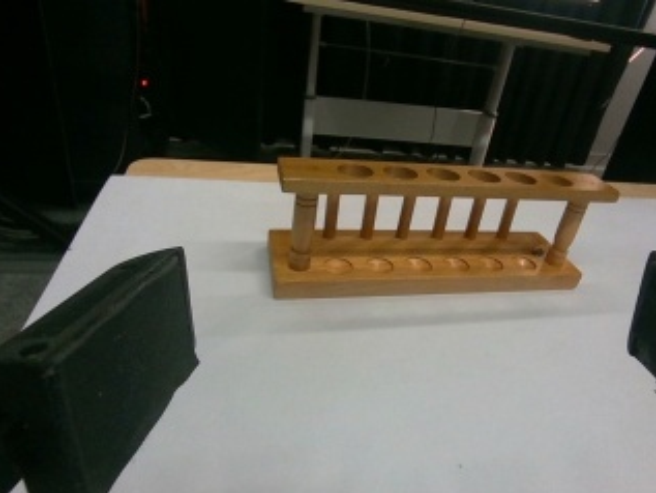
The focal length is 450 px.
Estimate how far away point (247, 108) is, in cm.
160.7
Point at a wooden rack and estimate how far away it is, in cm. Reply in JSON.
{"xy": [330, 262], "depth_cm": 31.4}
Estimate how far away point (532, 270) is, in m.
0.35
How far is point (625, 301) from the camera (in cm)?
35.7
